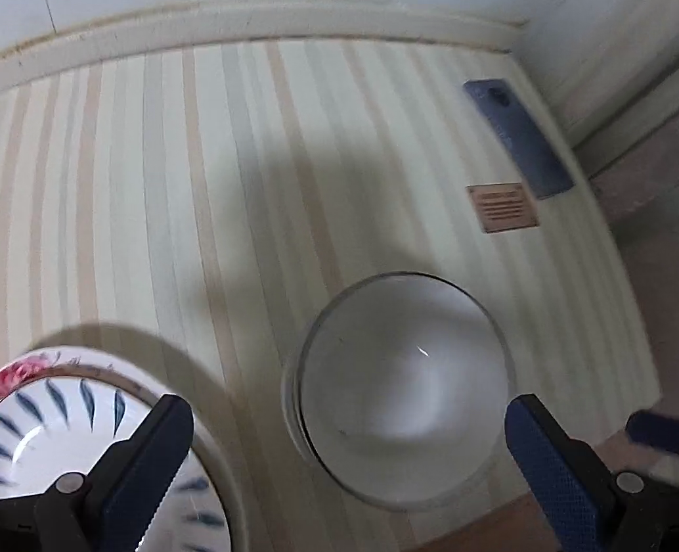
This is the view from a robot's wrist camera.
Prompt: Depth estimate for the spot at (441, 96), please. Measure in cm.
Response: About 36.6 centimetres.

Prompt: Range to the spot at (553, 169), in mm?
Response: Somewhere near 370 millimetres.

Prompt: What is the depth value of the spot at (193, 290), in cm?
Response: The camera is 25.3 centimetres from the spot at (193, 290).

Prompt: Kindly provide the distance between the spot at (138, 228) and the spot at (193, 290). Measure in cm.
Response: Best guess: 6.2 centimetres.

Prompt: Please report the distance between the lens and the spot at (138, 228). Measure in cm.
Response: Its depth is about 25.6 centimetres.

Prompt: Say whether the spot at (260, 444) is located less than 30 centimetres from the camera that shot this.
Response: yes

